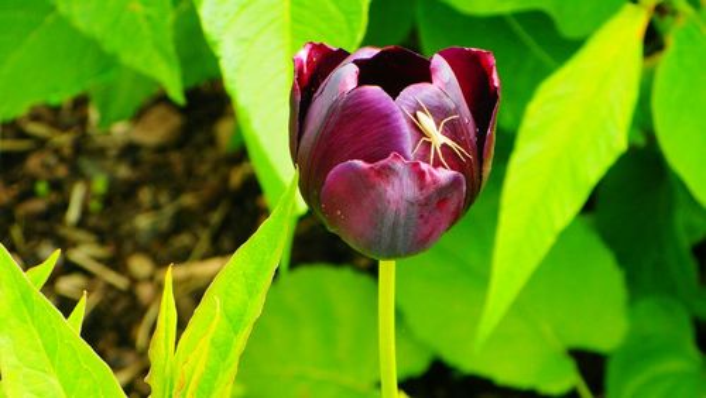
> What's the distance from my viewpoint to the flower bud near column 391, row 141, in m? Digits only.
0.472
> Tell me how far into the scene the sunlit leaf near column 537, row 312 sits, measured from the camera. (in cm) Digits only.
78.1
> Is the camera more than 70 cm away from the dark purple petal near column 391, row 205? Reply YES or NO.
NO
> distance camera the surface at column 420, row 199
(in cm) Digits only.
46.0
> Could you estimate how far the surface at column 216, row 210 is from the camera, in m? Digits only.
0.918
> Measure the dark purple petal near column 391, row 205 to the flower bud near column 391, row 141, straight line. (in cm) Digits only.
1.7
